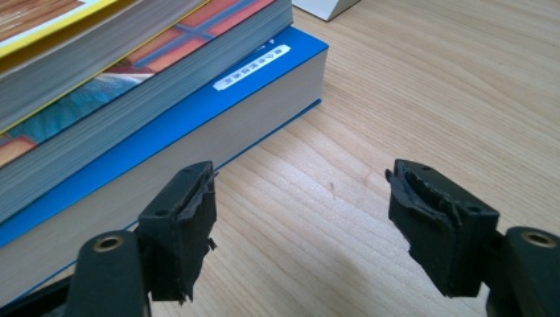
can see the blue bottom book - yes
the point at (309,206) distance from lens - 14 cm
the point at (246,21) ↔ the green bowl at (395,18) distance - not visible
